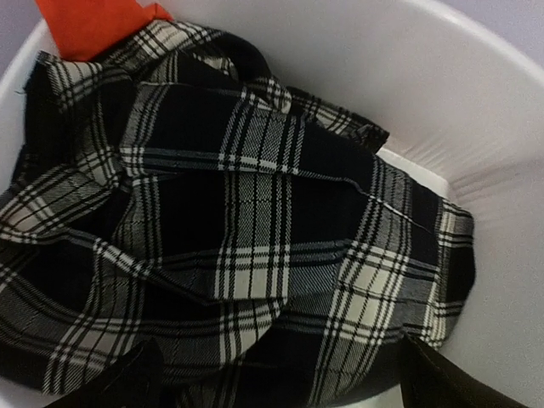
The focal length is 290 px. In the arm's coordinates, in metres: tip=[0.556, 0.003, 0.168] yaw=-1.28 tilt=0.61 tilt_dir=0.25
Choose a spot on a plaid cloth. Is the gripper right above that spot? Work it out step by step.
Plaid cloth: at (197, 206)
Spot straight below the gripper: (277, 326)
Error right in the image ≈ -0.041 m
Error up in the image ≈ 0.065 m
Image right, in the arm's axes = (cos(yaw), sin(yaw)) = (cos(-1.28), sin(-1.28)) = (0.287, -0.958)
Image up, in the arm's axes = (-sin(yaw), cos(yaw)) = (0.958, 0.287)
Move = error right · image right + error up · image up = -0.041 · (0.287, -0.958) + 0.065 · (0.958, 0.287) = (0.051, 0.058) m
New position = tip + move = (0.556, 0.003) + (0.051, 0.058) = (0.607, 0.061) m
Length of the move = √(0.051² + 0.058²) = 0.077 m
Lined up (within 0.02 m)? 0.077 ≥ 0.02, so no
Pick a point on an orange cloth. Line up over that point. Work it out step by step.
Orange cloth: at (86, 27)
Spot straight below the gripper: (277, 326)
Error right in the image ≈ -0.112 m
Error up in the image ≈ 0.164 m
Image right, in the arm's axes = (cos(yaw), sin(yaw)) = (cos(-1.28), sin(-1.28)) = (0.287, -0.958)
Image up, in the arm's axes = (-sin(yaw), cos(yaw)) = (0.958, 0.287)
Move = error right · image right + error up · image up = -0.112 · (0.287, -0.958) + 0.164 · (0.958, 0.287) = (0.125, 0.154) m
New position = tip + move = (0.556, 0.003) + (0.125, 0.154) = (0.681, 0.157) m
Length of the move = √(0.125² + 0.154²) = 0.198 m
Lined up before moving (within 0.02 m)? 0.198 ≥ 0.02, so no
